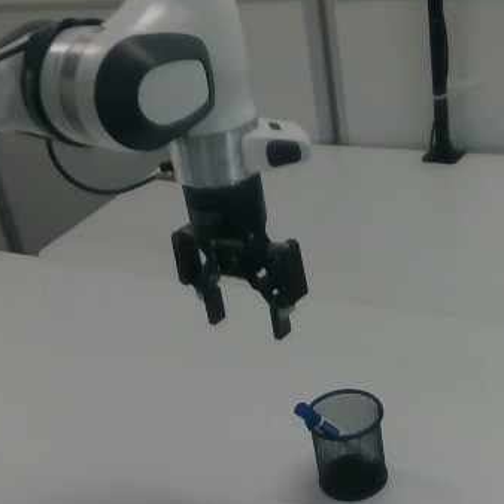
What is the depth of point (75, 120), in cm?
72.5
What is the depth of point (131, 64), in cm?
69.3
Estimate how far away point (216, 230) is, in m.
0.841
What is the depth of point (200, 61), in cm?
73.2
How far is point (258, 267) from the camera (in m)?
0.877
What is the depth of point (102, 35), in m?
0.711
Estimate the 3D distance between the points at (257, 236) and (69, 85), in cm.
22.5
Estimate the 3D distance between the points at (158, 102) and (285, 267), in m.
0.205
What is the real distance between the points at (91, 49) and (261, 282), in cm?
27.0
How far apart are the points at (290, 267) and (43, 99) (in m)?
0.262
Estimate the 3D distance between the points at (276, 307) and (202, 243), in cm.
9.8
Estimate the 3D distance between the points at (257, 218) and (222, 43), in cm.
16.3
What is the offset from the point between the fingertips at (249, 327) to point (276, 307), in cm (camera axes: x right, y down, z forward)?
3.0, -1.8, -4.7
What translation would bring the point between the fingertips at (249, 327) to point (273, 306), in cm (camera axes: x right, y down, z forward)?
2.7, -1.9, -5.3
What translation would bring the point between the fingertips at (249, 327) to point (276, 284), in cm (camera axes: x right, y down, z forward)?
2.9, -4.2, -4.2
